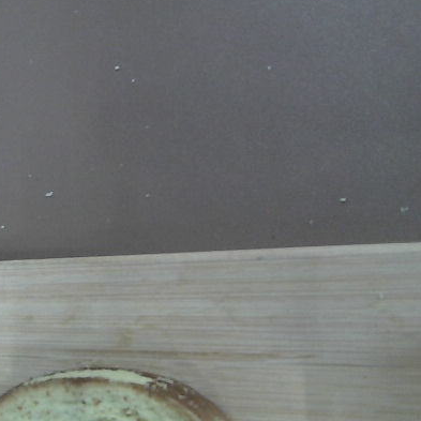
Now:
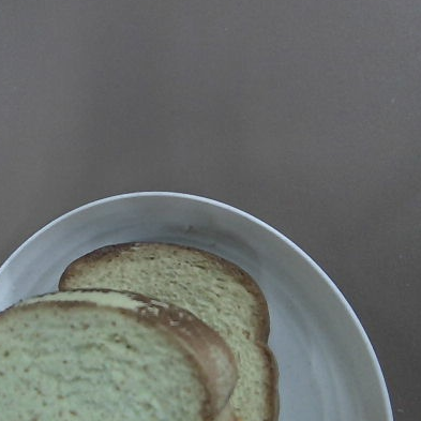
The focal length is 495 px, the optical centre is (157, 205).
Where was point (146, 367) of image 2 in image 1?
moved
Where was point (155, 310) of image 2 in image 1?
moved
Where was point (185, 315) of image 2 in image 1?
moved
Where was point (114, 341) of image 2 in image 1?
moved
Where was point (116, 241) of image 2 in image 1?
out of view
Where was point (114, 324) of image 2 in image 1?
moved
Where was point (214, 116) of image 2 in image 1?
out of view
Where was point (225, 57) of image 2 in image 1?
out of view
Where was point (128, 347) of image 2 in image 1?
moved
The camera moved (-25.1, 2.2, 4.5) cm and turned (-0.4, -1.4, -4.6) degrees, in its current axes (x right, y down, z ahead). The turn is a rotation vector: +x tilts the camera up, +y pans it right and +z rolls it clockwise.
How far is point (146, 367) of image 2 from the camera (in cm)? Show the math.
In image 1: it moved, so can't triangulate
Depth by eye ≈ 14.3 cm
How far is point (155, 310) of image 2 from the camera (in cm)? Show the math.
In image 1: it moved, so can't triangulate
Depth by eye ≈ 15.2 cm
